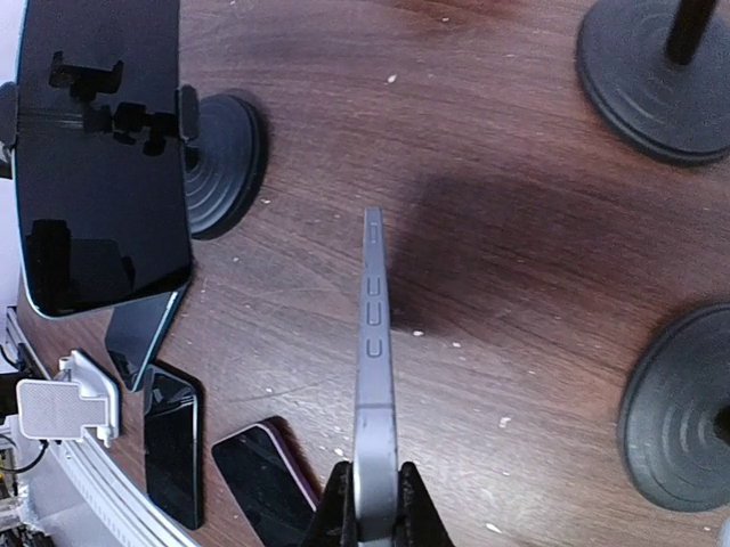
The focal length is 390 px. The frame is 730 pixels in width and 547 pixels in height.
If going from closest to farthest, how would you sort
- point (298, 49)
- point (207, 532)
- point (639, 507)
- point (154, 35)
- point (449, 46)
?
point (154, 35) → point (639, 507) → point (449, 46) → point (298, 49) → point (207, 532)

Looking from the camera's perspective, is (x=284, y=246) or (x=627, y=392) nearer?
(x=627, y=392)

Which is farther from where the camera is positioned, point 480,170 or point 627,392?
point 480,170

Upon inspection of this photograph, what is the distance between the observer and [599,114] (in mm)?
169

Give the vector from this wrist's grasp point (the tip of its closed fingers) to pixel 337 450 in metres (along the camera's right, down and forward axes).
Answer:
(-0.022, 0.057, 0.129)

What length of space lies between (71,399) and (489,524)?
372 mm

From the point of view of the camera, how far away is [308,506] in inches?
8.61

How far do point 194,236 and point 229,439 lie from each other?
0.148m

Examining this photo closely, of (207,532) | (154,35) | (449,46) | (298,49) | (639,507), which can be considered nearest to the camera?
(154,35)

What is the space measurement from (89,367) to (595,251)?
46.0 cm

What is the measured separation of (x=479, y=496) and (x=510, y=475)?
0.022 m

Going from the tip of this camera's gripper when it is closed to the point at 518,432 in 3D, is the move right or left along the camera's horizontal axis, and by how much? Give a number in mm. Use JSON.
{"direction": "right", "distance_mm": 76}

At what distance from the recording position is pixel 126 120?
123mm

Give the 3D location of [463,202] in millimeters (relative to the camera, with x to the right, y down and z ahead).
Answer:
(49, -36, 198)

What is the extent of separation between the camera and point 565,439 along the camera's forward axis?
0.170 m

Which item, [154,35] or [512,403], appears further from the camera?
[512,403]

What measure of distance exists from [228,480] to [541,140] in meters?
0.303

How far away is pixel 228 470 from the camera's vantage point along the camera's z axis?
24.5 cm

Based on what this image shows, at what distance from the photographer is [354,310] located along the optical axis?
22.0 centimetres

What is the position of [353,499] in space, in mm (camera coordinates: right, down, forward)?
(-4, 50, 74)

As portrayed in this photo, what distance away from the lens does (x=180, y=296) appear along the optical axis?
27.3 centimetres

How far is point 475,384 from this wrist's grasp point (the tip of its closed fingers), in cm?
11.2

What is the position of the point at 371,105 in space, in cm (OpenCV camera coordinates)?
(0.1, -10.1, 22.2)

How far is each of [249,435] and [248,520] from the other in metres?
0.077

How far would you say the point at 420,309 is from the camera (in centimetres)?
20.5

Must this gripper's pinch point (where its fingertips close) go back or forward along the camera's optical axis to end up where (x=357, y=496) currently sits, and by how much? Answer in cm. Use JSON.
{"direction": "back", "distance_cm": 2.5}

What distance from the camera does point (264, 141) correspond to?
25.0 centimetres
